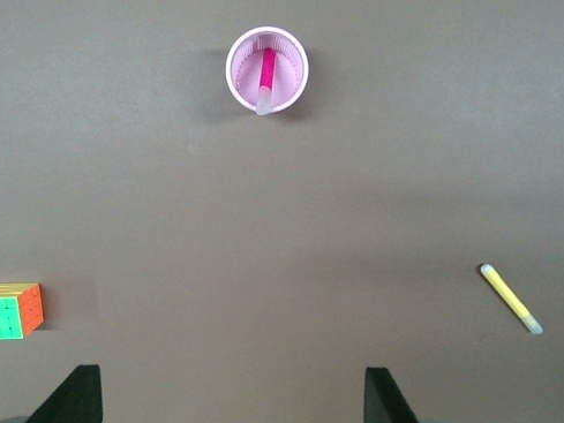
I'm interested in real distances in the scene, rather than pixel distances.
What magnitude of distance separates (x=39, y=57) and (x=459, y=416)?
78.3 centimetres

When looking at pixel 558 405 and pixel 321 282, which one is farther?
pixel 558 405

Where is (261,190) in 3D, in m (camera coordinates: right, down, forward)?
(-0.029, -0.028, 0.608)

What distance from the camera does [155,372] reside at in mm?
648

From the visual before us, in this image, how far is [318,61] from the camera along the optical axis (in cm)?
58.2

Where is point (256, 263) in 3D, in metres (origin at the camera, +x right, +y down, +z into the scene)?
(-0.036, 0.073, 0.624)

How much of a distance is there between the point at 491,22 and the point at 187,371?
629mm

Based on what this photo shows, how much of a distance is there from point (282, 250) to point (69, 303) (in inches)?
12.43

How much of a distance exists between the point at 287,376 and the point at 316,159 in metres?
0.320

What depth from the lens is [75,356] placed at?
2.098 feet

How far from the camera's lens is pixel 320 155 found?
1.977 feet

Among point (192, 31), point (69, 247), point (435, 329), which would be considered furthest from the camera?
point (435, 329)

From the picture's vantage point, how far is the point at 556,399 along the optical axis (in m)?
0.676

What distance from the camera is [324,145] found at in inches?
23.66

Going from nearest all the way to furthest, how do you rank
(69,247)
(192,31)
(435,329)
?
(192,31)
(69,247)
(435,329)

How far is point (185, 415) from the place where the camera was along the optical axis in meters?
0.661

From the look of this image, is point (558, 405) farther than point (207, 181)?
Yes

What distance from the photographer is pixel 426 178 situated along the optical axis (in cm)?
61.3

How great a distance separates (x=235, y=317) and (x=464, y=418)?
38.2 centimetres

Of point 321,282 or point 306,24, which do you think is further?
point 321,282

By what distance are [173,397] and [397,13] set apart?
24.33 inches

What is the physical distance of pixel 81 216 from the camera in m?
0.605

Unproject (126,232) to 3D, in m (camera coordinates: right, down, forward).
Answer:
(-0.217, 0.029, 0.611)
